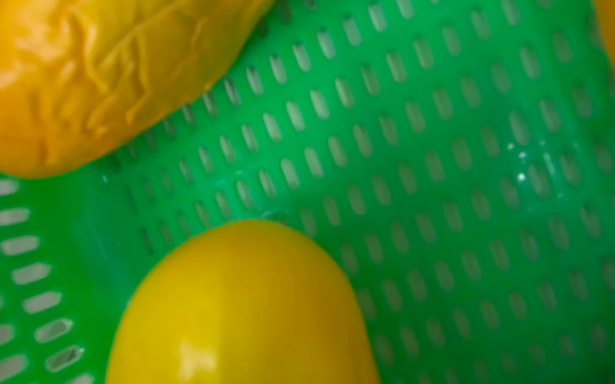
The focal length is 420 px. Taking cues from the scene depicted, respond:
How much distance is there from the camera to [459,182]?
0.323 ft

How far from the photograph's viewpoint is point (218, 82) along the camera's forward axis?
113 mm

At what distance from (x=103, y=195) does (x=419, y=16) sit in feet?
0.324

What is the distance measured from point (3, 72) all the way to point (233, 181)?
0.052 metres

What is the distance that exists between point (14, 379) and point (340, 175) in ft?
0.300

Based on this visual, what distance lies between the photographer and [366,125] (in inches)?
4.11

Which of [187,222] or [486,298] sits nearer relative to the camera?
[486,298]

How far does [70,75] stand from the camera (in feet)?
0.276

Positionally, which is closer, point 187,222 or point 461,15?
point 461,15

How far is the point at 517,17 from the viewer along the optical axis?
92mm

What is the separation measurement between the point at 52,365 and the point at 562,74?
0.142m

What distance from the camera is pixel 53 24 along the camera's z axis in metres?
0.078

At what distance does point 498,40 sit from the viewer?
0.093m

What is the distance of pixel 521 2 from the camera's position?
0.300 ft

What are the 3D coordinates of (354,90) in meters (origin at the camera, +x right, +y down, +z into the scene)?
(0.012, -0.023, 0.105)

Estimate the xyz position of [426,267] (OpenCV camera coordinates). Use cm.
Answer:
(3.0, 1.8, 10.2)

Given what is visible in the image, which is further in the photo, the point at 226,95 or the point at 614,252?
the point at 226,95

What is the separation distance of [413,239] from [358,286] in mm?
18

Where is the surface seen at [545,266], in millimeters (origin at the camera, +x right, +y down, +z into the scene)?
(56, 16, 94)

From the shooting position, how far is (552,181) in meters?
0.092
